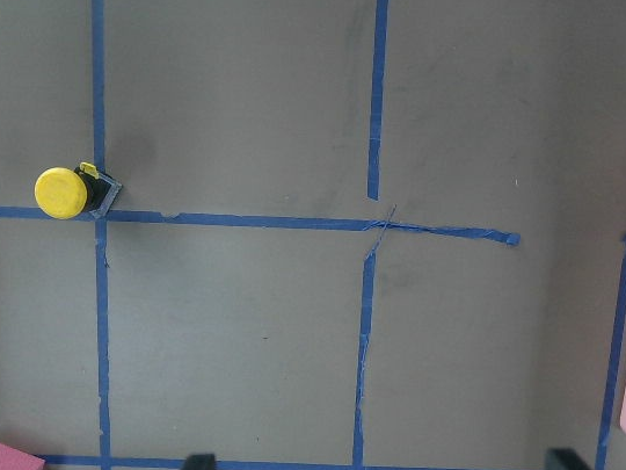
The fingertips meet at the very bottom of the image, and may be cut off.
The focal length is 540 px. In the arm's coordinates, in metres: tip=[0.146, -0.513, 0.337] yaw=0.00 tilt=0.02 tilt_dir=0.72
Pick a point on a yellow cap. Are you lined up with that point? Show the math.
Yellow cap: at (60, 192)
Going straight down, the gripper lands at: (348, 300)
Error right in the image ≈ -0.214 m
Error up in the image ≈ 0.098 m
Image right, in the arm's axes = (cos(yaw), sin(yaw)) = (cos(0.00), sin(0.00)) = (1.000, 0.000)
Image up, in the arm's axes = (-sin(yaw), cos(yaw)) = (0.000, 1.000)
Move = error right × image right + error up × image up = -0.214 × (1.000, 0.000) + 0.098 × (0.000, 1.000) = (-0.214, 0.098) m
Target = tip + move = (0.146, -0.513) + (-0.214, 0.098) = (-0.068, -0.415) m
Distance to move = √((-0.214)² + 0.098²) = 0.235 m
Lined up (within 0.02 m)? 0.235 ≥ 0.02, so no
